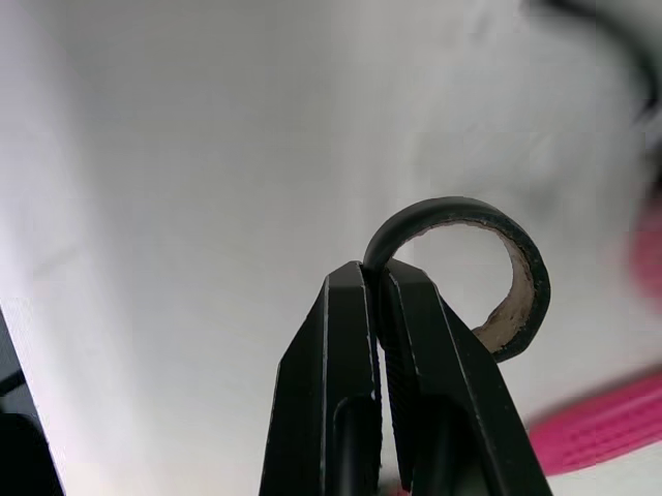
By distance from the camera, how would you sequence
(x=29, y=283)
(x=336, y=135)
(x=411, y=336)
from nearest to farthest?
(x=411, y=336), (x=336, y=135), (x=29, y=283)

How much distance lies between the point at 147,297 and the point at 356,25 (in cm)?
10.7

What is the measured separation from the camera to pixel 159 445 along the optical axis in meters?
0.17

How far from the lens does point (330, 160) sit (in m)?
0.12

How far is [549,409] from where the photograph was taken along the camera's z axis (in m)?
0.15

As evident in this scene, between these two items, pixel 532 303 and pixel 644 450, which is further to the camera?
pixel 644 450

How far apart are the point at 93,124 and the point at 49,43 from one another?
22 millimetres

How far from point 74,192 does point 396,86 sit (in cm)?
10.2

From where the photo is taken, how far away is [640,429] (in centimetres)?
14.4

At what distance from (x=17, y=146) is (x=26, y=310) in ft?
0.19

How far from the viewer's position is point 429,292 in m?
0.07

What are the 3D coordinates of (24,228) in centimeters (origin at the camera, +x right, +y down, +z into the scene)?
(-9.9, -0.6, 13.0)

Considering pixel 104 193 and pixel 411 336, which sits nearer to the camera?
pixel 411 336

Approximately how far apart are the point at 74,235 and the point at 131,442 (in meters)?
0.09

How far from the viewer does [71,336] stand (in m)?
0.14

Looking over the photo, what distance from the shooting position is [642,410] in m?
0.14

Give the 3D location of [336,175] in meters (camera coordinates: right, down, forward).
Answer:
(0.002, -0.021, 0.118)

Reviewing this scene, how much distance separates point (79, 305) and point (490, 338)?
0.13 metres

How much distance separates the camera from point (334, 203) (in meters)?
0.12

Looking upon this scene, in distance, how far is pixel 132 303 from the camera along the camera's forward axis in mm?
140

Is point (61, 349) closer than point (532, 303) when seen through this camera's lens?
No

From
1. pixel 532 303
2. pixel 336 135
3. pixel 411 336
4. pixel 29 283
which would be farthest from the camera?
pixel 29 283

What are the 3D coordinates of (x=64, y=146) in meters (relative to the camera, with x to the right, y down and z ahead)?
(-0.079, -0.030, 0.119)
